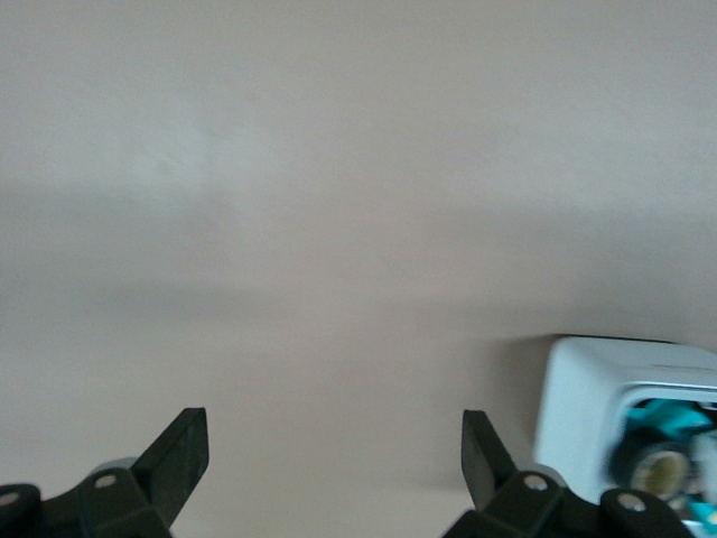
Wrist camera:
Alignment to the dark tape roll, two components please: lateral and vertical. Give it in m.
Needs 0.205 meters right and 0.077 meters down to point at the dark tape roll.

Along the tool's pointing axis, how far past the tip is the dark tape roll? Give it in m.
Approx. 0.122 meters.

